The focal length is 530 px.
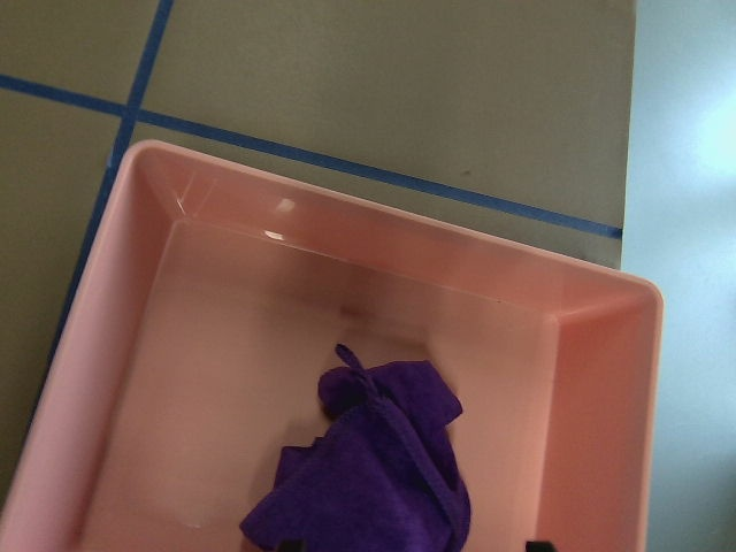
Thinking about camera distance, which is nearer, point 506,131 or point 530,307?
point 530,307

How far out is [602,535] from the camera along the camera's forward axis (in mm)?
323

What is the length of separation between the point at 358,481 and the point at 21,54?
38.3cm

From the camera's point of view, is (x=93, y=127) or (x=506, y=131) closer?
(x=93, y=127)

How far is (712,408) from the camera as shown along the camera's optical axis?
113.8 centimetres

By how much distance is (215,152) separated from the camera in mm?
397

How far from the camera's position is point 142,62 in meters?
0.40

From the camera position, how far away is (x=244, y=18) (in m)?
0.42

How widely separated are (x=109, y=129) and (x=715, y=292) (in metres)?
1.29

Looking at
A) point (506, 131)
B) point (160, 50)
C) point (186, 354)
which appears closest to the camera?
point (186, 354)

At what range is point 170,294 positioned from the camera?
368mm

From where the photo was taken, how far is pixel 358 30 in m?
0.44

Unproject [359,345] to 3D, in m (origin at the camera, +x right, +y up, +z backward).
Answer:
(-0.007, -0.052, -0.386)

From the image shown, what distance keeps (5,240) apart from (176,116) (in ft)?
0.47

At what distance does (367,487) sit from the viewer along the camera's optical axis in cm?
33.5

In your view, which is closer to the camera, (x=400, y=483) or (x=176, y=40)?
(x=400, y=483)

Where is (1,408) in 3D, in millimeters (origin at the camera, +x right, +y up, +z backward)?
(-234, -86, -337)

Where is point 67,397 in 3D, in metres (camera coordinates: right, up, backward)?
(-0.155, -0.063, -0.273)

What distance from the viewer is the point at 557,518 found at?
36.6 centimetres

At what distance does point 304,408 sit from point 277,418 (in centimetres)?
1.9

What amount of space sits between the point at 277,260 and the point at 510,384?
196mm

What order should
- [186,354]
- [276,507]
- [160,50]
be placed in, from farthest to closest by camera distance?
[160,50]
[186,354]
[276,507]

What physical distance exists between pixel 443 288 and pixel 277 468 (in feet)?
0.58
